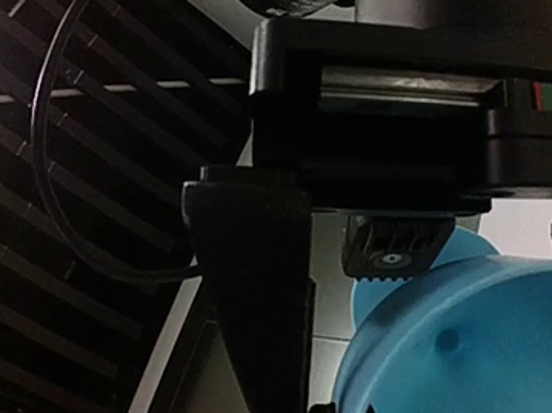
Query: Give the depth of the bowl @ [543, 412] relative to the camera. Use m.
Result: approximately 0.117m
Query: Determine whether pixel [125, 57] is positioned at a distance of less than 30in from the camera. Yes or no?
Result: no
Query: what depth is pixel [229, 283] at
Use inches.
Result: approximately 3.4in
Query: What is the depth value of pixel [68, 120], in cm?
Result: approximately 156.8cm
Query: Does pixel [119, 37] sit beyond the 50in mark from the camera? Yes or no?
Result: yes
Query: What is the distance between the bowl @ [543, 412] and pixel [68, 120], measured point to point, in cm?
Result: approximately 165.5cm
